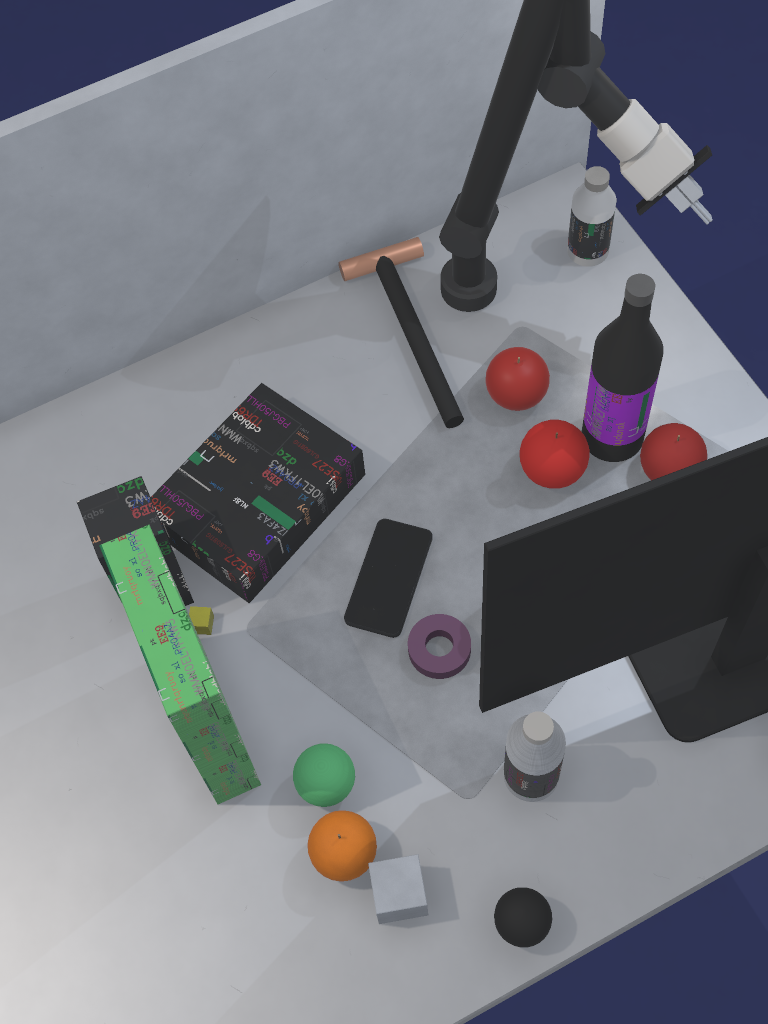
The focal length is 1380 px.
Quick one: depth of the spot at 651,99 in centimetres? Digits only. 293
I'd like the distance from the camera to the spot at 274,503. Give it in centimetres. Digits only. 160
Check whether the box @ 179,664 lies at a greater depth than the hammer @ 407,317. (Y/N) N.
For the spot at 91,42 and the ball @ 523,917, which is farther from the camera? spot at 91,42
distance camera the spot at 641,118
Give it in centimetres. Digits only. 145
